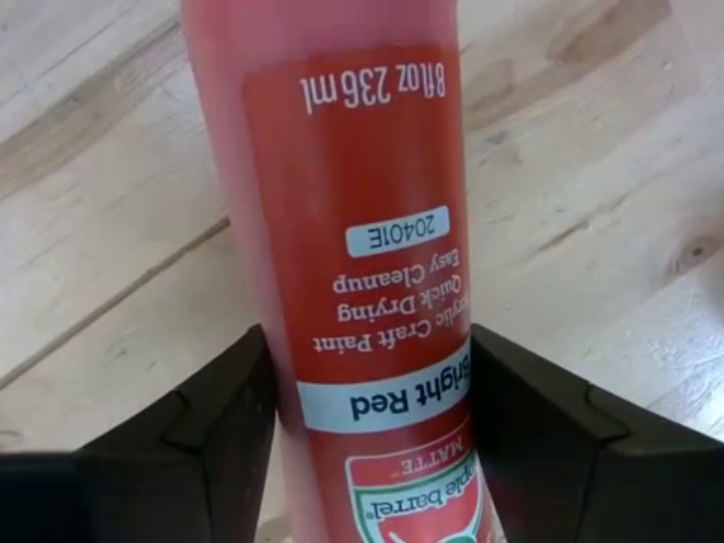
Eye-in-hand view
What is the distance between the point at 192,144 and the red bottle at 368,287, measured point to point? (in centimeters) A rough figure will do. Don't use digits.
seven centimetres
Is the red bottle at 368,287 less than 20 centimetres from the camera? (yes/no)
yes
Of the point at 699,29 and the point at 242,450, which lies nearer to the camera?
the point at 242,450
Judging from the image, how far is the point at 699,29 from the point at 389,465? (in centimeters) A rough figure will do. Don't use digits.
thirteen centimetres
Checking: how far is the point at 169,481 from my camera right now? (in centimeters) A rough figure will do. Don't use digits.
five centimetres
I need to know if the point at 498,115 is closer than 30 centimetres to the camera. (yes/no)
yes
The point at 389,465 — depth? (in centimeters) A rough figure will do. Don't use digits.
eight centimetres
